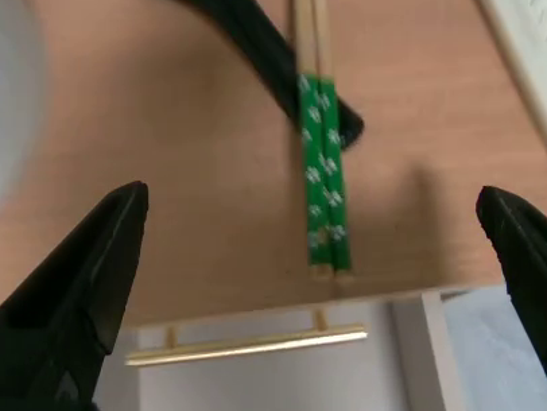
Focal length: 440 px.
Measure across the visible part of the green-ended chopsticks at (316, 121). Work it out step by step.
Physical size: about 1.3 cm
Endpoints: (303, 122), (337, 120)
Size in the image = sqrt((337 - 303)^2 + (122 - 120)^2) = 34 px
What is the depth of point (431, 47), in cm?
17.7
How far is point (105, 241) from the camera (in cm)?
9.2
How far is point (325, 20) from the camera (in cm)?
18.1
